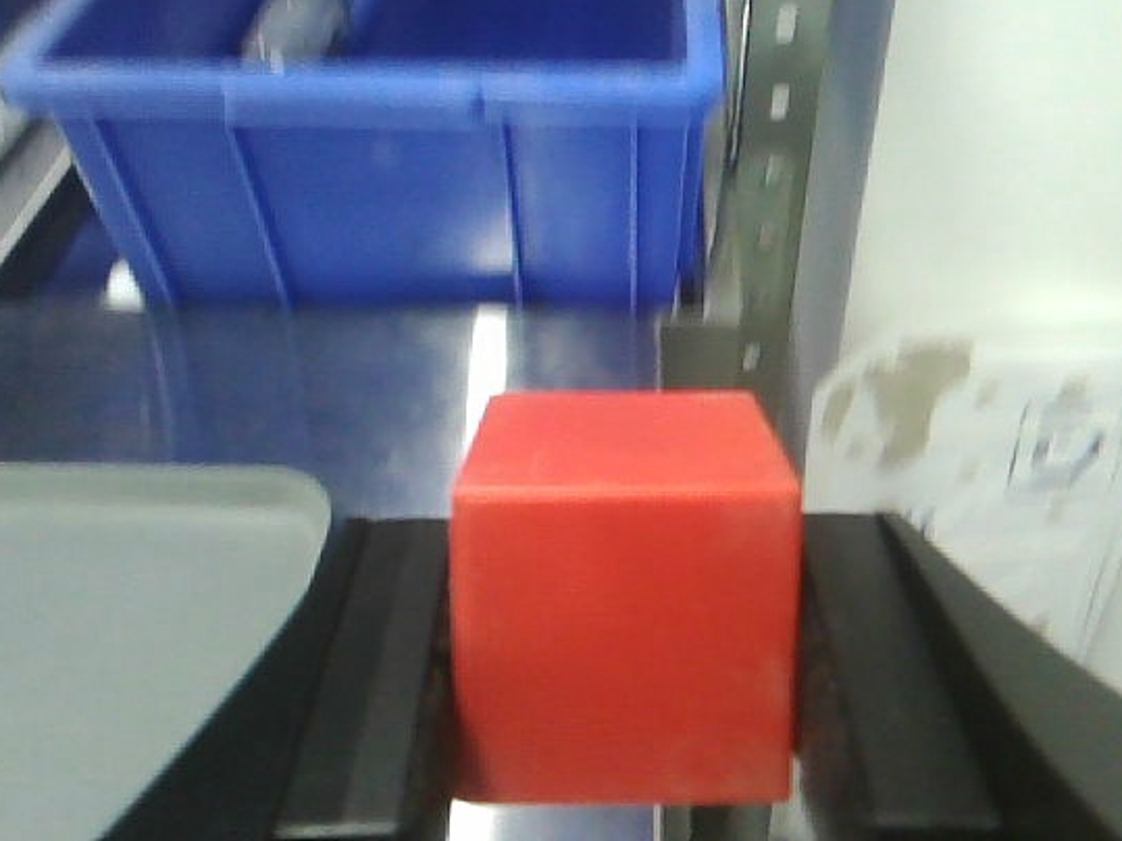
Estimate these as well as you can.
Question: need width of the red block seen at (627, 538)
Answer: 33 millimeters

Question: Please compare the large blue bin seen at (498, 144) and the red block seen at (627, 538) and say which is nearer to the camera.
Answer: the red block

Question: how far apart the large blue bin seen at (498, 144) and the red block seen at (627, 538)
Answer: 421 millimeters

